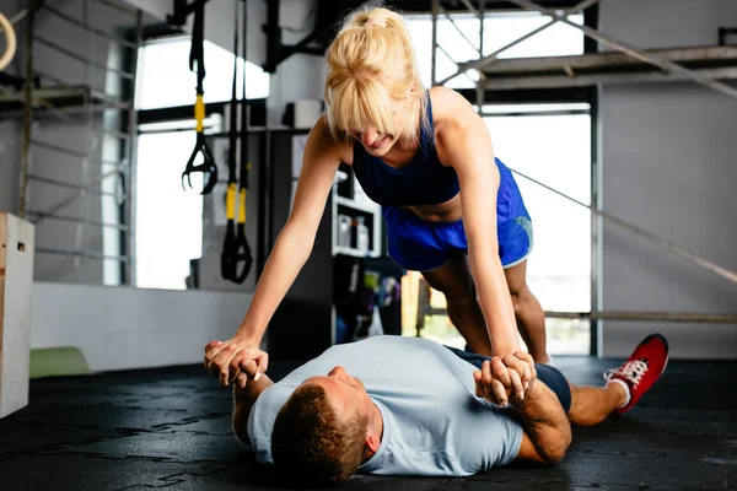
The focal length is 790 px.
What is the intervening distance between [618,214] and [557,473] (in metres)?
5.01

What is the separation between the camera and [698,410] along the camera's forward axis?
2.91 m

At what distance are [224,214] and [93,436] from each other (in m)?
3.57

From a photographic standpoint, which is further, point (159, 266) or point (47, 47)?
point (159, 266)

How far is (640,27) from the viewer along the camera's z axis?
6426 millimetres

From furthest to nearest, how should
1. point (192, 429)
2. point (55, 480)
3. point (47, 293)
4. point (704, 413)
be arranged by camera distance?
point (47, 293) → point (704, 413) → point (192, 429) → point (55, 480)

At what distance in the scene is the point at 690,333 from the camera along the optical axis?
6.18 m

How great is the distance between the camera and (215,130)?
579cm

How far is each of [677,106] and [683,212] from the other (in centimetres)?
85

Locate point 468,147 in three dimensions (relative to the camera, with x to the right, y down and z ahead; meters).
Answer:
(0.21, -0.21, 1.67)

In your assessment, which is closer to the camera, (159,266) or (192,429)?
(192,429)

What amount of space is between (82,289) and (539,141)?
12.5 ft

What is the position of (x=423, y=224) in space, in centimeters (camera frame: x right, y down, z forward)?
(16, -6, 227)

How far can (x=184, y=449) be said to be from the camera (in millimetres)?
1948

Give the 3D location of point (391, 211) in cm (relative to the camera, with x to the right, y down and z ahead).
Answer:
(7, -10, 231)

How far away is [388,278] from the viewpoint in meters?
6.66

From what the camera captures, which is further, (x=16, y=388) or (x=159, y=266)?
(x=159, y=266)

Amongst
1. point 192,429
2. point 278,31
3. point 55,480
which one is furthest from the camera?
point 278,31

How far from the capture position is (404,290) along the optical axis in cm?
695

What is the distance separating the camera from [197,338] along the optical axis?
5234 millimetres

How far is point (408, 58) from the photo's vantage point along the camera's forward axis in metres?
1.56

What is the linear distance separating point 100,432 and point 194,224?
3206 millimetres

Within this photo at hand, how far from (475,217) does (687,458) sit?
32.7 inches
